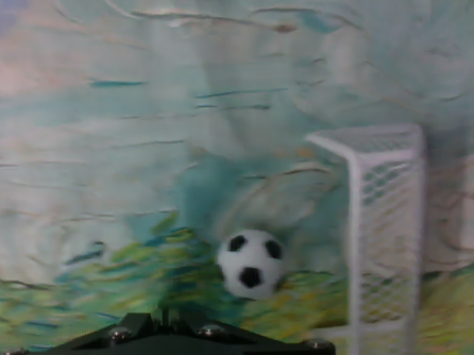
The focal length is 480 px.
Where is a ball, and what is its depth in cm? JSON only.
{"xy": [250, 264], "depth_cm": 22.2}
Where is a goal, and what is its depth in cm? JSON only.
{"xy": [384, 230], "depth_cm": 25.2}
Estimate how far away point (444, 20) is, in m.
0.228
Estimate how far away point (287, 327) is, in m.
0.263
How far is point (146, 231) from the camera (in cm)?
24.8
